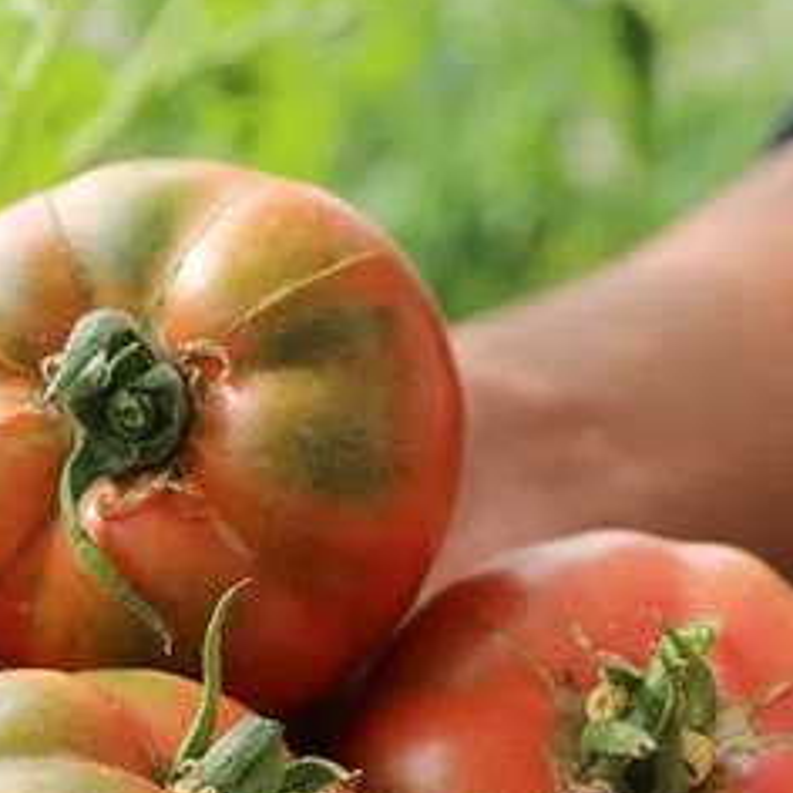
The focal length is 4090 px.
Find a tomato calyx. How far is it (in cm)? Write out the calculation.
Pixel: (115, 428)
Edges: (112, 310), (166, 650)
Size in the image = sqrt((166 - 112)^2 + (650 - 310)^2) = 344 px
Actual size: about 4.6 cm
Depth = focal length * actual size / size in the image = 4090 * 4.6 / 344 = 54.7 cm
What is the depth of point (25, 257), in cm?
56.4
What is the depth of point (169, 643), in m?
0.552
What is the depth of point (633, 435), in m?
0.780
